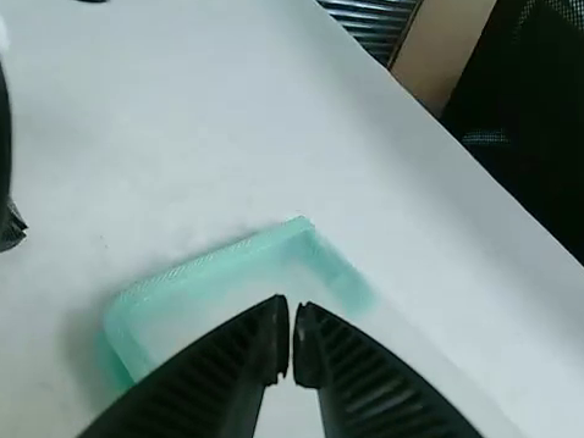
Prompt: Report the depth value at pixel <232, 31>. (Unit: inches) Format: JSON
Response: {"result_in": 17.7}

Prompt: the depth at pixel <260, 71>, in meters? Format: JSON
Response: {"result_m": 0.422}

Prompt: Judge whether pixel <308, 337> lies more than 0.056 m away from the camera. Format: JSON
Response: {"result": true}

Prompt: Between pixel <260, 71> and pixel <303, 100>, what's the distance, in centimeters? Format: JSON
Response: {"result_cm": 3.9}

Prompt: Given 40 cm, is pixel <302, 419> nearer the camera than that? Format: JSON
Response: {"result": true}

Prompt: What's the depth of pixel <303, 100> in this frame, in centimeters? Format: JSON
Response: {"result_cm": 42.2}

